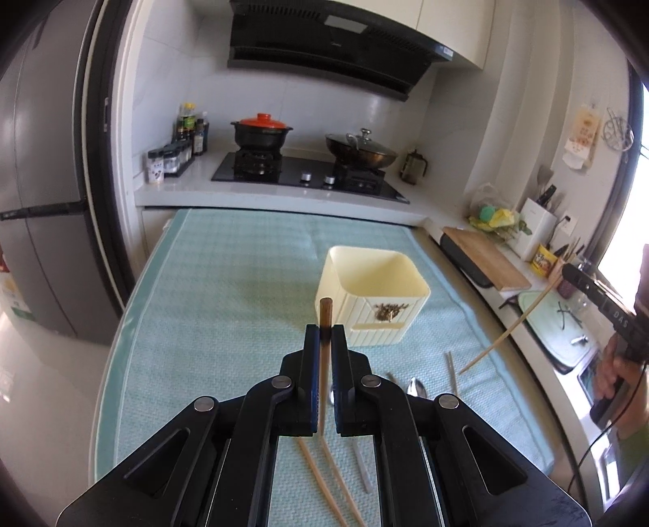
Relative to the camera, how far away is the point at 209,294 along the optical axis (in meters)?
0.443

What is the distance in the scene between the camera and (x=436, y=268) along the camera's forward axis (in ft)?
2.299

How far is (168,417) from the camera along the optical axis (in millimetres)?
248

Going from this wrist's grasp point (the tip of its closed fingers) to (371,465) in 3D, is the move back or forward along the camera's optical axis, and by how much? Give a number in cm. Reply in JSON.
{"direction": "forward", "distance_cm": 12.4}

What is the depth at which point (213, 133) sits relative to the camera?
3.323ft

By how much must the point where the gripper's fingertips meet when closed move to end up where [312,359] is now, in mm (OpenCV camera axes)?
(-4, -1, -40)

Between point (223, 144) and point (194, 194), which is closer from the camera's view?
point (194, 194)

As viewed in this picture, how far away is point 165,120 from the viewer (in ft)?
2.313

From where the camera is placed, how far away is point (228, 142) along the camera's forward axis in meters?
1.065

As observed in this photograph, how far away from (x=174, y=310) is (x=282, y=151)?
3.316 feet

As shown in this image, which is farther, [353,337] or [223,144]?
[223,144]

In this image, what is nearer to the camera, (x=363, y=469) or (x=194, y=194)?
(x=363, y=469)

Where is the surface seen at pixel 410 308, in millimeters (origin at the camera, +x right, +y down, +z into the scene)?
(139, 63, 378)

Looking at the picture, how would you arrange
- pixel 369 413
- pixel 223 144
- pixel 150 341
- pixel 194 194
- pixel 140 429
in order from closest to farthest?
1. pixel 369 413
2. pixel 140 429
3. pixel 150 341
4. pixel 194 194
5. pixel 223 144

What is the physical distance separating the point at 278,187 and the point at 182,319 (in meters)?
0.541

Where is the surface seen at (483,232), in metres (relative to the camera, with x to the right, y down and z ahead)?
(0.690, -0.156, 0.906)

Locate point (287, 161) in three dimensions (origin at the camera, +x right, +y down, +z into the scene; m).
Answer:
(-0.159, -0.488, 1.060)

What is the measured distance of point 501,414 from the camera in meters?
0.330

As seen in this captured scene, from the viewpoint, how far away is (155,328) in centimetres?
34.8

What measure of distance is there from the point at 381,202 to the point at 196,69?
1.064 metres

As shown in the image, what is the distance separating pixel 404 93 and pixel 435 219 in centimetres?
69.8

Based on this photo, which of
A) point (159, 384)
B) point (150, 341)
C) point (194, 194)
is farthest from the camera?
point (194, 194)

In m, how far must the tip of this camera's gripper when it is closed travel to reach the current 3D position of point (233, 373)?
0.271

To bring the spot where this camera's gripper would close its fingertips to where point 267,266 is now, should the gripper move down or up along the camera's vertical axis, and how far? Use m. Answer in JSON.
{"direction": "up", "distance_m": 0.040}

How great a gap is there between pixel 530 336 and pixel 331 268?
0.514m

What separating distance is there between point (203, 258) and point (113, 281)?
539 mm

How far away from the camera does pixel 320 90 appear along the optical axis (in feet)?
3.259
